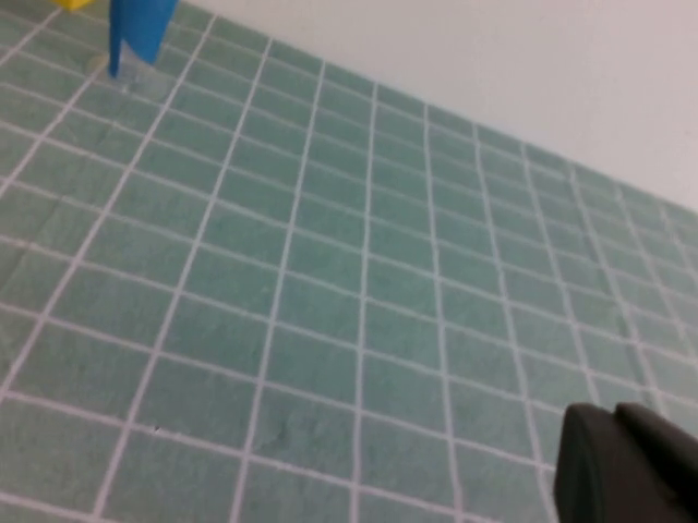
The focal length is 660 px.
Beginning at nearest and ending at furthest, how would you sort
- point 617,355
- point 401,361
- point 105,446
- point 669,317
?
point 105,446, point 401,361, point 617,355, point 669,317

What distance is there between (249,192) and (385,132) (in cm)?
17.0

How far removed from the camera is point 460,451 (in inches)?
12.64

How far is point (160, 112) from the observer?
0.44 meters

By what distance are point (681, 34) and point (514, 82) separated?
13.9 cm

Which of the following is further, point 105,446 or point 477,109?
point 477,109

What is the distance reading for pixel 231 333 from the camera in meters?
0.32

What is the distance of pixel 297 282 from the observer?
36.8cm

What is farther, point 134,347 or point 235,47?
point 235,47

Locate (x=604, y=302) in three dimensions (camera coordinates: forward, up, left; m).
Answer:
(0.475, -0.023, -0.189)

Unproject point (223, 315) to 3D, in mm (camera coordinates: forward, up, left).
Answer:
(329, -23, 59)

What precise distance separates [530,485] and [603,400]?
9.9 centimetres

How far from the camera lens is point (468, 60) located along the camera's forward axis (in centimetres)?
58.3

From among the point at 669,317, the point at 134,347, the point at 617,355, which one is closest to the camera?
the point at 134,347

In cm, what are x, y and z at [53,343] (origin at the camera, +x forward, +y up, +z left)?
(28.1, -3.1, 12.1)

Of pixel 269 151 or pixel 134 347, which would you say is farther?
pixel 269 151

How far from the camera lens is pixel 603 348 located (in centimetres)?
43.3

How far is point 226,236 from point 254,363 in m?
0.09

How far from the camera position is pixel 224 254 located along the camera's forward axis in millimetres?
361

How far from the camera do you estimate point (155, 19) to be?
1.482ft

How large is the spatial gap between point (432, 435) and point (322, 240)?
0.462 feet

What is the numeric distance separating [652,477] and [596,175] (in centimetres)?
59.5

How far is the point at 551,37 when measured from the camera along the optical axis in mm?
565
